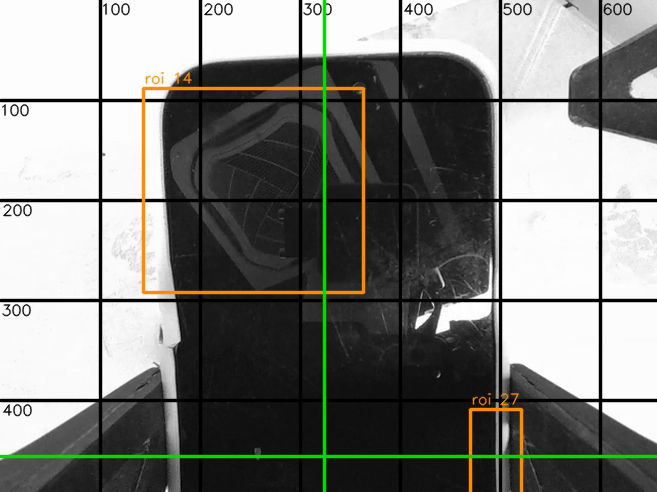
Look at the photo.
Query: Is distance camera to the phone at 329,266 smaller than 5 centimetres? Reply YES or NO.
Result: NO.
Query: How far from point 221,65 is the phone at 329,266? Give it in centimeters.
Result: 4.8 centimetres.
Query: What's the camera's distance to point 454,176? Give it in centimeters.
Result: 8.4 centimetres.
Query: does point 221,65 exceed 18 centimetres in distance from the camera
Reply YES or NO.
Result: NO.
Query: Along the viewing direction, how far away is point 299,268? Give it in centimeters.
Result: 8.7 centimetres.
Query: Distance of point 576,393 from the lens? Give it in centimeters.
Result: 32.3 centimetres.
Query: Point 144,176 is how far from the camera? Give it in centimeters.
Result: 44.7 centimetres.
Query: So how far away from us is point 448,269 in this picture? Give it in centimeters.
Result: 8.4 centimetres.
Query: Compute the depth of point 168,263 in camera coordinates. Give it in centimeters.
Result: 8.5 centimetres.
